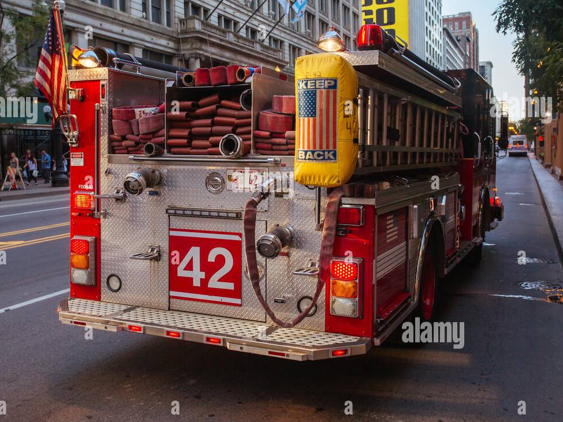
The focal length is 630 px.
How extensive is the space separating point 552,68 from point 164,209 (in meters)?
10.9

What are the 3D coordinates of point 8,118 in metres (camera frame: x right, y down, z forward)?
(-12.26, -4.16, 28.09)

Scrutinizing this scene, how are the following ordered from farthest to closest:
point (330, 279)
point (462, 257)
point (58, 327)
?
point (462, 257)
point (58, 327)
point (330, 279)

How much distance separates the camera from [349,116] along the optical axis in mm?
4245

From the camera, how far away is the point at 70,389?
5109mm

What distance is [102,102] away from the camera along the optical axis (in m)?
5.54

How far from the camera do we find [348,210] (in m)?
4.61

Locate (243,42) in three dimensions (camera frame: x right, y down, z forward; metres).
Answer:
(-2.72, -12.00, 44.92)

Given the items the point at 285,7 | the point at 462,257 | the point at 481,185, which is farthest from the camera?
the point at 285,7

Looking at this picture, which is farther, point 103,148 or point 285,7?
point 285,7

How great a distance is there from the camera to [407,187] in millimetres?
5413

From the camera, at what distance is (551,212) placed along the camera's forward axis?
59.5 ft

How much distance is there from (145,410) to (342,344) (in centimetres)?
158

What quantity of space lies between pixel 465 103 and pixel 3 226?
11440mm

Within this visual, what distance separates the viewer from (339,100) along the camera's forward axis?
4219mm

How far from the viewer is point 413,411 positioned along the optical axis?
4811 millimetres

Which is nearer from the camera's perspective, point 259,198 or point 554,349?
point 259,198

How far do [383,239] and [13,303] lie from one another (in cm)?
508

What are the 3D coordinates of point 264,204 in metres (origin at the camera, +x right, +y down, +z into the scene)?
(-0.13, -0.05, 4.92)

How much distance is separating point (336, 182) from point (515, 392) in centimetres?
251

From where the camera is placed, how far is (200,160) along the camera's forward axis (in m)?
5.14

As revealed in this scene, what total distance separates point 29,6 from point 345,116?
3243cm

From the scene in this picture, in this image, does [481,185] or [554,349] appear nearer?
[554,349]
